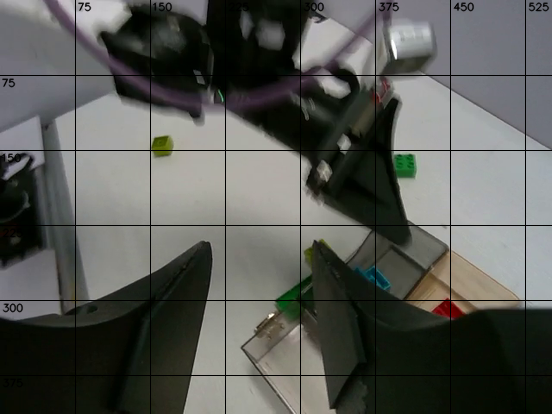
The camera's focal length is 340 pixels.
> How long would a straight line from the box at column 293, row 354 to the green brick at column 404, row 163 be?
32.1 cm
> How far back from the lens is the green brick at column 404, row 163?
51.6 cm
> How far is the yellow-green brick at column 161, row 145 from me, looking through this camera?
62.8 cm
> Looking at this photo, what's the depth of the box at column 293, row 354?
39.7 cm
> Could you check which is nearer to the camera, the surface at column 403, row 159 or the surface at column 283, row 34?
the surface at column 283, row 34
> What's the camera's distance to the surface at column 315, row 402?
36.5 cm
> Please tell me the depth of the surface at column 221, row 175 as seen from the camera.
58.4 cm
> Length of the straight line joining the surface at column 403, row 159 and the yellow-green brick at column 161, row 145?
42.6 cm
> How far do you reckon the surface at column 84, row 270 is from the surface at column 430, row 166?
55.9 cm
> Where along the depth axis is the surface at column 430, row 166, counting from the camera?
52.6 cm
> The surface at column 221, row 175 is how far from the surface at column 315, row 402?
37.4 cm
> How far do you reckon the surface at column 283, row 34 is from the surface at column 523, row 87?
45.1 cm
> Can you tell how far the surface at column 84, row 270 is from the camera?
51.3 cm
